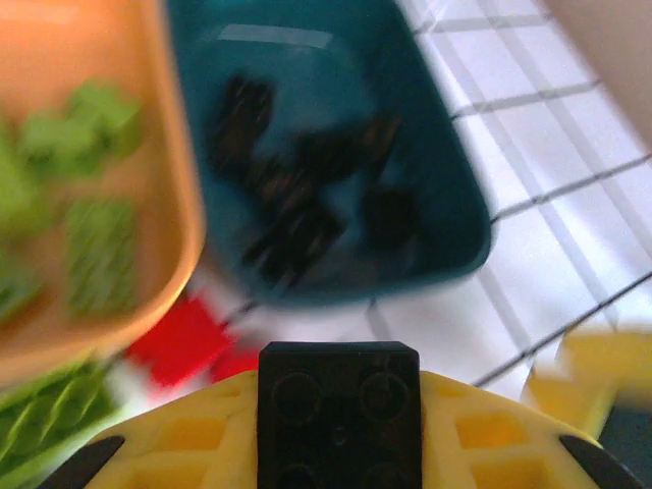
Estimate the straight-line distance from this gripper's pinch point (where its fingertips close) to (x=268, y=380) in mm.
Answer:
23

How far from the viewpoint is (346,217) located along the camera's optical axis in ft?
0.898

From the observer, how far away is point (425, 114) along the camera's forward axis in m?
0.271

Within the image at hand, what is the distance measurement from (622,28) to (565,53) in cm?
8.8

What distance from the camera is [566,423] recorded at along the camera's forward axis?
13.7 centimetres

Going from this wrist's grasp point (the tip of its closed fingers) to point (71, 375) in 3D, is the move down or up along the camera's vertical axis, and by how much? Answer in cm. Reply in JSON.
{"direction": "down", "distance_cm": 2.3}

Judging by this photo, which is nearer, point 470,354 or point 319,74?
point 470,354

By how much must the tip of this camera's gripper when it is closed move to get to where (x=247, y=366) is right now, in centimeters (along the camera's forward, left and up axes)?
(9.8, 3.8, -2.3)

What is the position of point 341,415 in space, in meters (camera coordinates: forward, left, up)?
(0.075, -0.003, -0.032)

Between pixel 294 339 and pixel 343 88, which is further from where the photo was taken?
pixel 343 88

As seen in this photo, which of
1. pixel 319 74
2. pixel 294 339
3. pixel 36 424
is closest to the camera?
pixel 36 424

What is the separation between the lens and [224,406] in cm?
7.4

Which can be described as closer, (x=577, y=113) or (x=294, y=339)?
(x=294, y=339)

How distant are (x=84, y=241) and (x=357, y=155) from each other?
0.542ft

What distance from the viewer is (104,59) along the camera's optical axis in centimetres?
25.9

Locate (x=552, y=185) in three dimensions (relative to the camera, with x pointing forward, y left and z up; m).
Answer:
(0.362, -0.207, 0.055)

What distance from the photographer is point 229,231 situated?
9.54 inches

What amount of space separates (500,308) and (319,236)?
0.492 ft

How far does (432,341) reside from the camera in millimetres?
264

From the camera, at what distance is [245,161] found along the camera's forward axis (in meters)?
0.245

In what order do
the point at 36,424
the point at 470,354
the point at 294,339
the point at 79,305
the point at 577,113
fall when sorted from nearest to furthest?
the point at 36,424, the point at 79,305, the point at 294,339, the point at 470,354, the point at 577,113

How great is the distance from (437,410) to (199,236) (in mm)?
128

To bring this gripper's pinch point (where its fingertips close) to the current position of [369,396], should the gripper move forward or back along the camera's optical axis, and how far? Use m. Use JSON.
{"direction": "back", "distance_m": 0.018}

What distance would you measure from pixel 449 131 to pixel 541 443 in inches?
8.73

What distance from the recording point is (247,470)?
0.073 meters

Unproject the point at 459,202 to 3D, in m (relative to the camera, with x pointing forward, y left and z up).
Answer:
(0.250, -0.084, 0.028)

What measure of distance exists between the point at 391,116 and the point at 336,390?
0.864 feet
